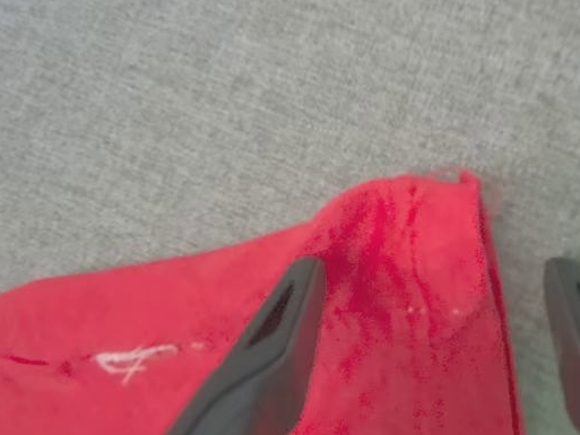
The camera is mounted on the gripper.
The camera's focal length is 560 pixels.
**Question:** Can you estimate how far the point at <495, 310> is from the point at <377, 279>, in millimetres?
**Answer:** 25mm

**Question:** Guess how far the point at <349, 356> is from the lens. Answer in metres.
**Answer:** 0.113m

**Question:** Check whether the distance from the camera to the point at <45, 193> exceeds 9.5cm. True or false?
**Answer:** true

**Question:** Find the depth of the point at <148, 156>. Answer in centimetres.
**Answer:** 14.1cm

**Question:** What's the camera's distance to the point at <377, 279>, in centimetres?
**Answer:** 11.2cm

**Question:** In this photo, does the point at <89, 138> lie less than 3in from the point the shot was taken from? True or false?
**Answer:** false

